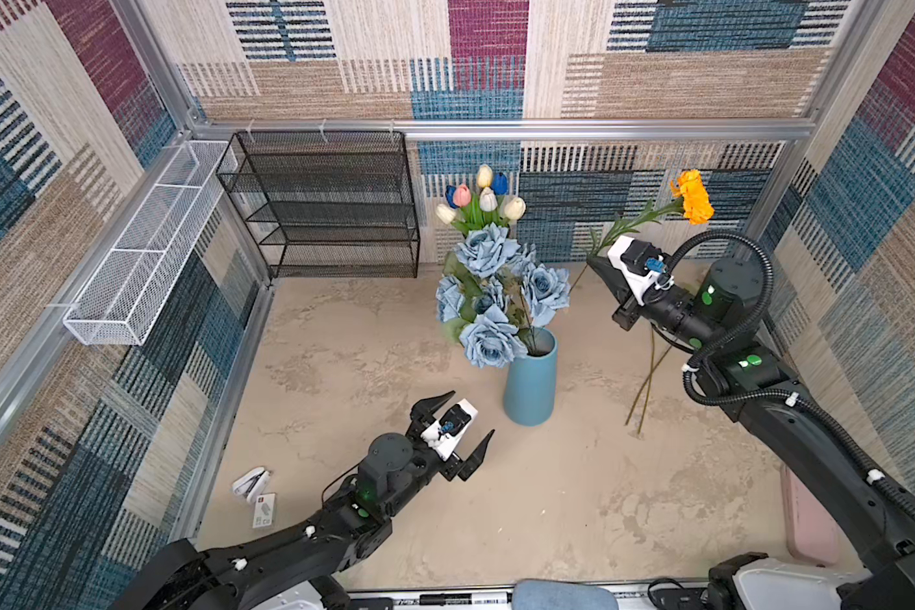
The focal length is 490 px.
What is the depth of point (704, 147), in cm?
105.0
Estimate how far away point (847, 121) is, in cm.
90.9
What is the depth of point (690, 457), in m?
0.922
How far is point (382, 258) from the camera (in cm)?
126.0
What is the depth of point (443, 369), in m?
1.048
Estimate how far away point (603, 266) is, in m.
0.669
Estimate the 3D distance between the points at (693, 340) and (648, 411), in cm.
41.5
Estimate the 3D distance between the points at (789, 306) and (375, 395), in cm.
92.2
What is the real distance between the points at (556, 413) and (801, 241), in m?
0.635
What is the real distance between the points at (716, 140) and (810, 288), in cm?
36.3
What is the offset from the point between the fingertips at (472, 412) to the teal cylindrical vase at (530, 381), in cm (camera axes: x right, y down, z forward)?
9.9, -4.8, 2.6
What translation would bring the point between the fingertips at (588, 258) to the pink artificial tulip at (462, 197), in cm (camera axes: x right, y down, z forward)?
-19.0, -14.3, 23.3
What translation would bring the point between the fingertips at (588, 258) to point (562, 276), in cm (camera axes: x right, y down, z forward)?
-3.1, 2.2, 4.1
